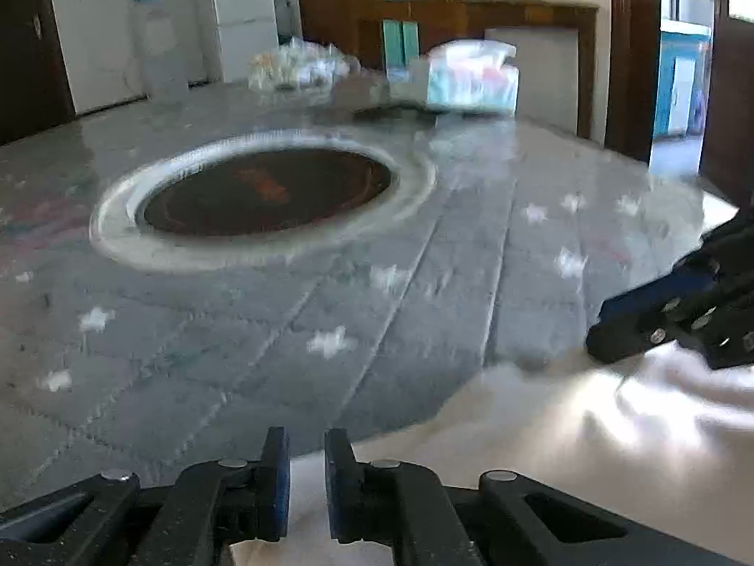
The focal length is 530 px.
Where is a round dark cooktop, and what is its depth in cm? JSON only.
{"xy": [271, 190], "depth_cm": 45.9}
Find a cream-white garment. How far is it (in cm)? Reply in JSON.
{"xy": [724, 463], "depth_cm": 15.6}
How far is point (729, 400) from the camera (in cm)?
17.9
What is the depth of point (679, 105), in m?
2.306
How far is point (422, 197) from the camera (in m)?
0.410
